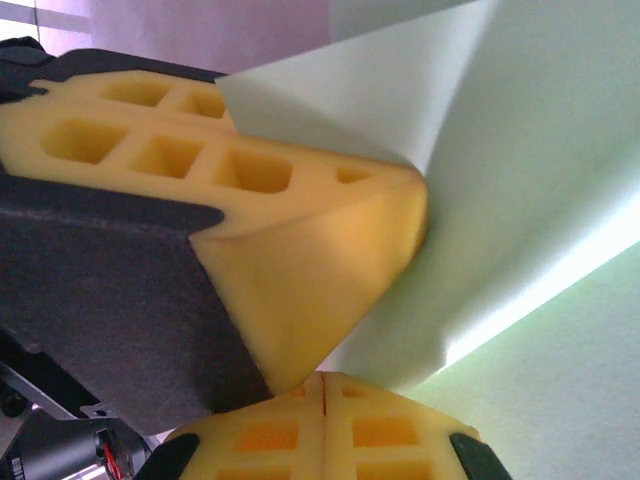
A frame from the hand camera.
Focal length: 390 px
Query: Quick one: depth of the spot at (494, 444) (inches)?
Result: It's 2.9 inches away.
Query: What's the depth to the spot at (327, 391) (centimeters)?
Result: Close to 7.9 centimeters.
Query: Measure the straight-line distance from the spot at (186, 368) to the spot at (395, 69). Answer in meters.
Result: They're about 0.056 meters apart.
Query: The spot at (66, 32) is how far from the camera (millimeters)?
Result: 259 millimeters or so.
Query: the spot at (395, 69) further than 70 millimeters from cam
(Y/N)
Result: N
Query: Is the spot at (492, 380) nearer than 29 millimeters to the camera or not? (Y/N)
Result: N
